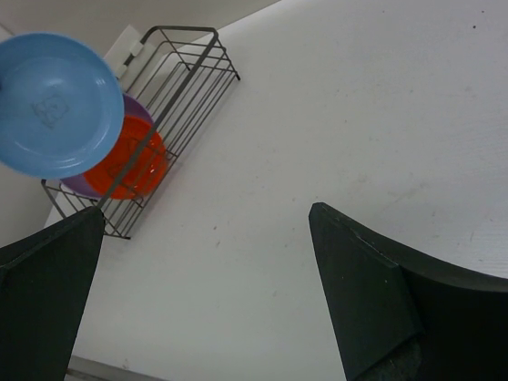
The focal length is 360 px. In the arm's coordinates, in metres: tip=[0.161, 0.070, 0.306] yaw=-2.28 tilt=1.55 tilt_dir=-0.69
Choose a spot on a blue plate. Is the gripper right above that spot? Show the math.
Blue plate: pixel (51, 123)
Where the gripper would land: (395, 342)
Gap right in the image: about -0.327 m
Gap up in the image: about 0.291 m
Image right, in the arm's axes = (cos(yaw), sin(yaw)) = (cos(-2.28), sin(-2.28)) = (-0.651, -0.759)
Image up, in the arm's axes = (-sin(yaw), cos(yaw)) = (0.759, -0.651)
Move = gap right * image right + gap up * image up = -0.327 * (-0.651, -0.759) + 0.291 * (0.759, -0.651) = (0.434, 0.059) m
New position = tip + move = (0.161, 0.070) + (0.434, 0.059) = (0.595, 0.129) m
Distance to move = sqrt(0.434^2 + 0.059^2) = 0.438 m
Lined up (within 0.02 m)? 0.438 >= 0.02, so no
